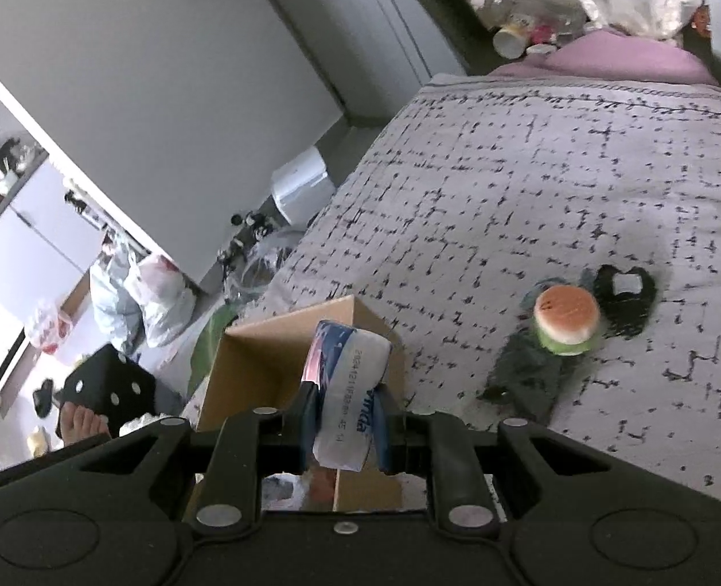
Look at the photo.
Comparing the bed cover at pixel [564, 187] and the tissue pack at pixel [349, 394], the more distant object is the bed cover.
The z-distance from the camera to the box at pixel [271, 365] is 0.424 metres.
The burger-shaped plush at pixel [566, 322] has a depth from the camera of 0.273 metres.
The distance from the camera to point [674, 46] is 0.410 metres.
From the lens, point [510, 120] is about 0.491 metres away.
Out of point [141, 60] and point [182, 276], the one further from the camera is point [182, 276].
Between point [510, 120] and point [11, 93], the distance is 1.246 metres.
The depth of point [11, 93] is 0.796 metres.
